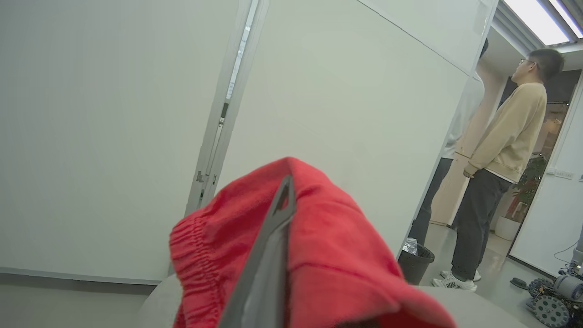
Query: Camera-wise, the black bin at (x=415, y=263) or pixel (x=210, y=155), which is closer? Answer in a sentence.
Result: Checking the black bin at (x=415, y=263) against pixel (x=210, y=155), the one with less depth is pixel (x=210, y=155).
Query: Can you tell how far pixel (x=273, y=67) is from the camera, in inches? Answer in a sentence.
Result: Pixel (x=273, y=67) appears at a camera distance of 29.7 inches.
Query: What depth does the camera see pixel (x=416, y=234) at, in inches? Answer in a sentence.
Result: The distance from the camera to pixel (x=416, y=234) is 54.0 inches.
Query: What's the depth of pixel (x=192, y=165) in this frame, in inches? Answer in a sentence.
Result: The depth of pixel (x=192, y=165) is 29.3 inches.
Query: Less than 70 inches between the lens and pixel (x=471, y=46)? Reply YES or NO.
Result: YES
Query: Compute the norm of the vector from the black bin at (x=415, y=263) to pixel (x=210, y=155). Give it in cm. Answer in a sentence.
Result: The vector from the black bin at (x=415, y=263) to pixel (x=210, y=155) has a length of 118.2 centimetres.
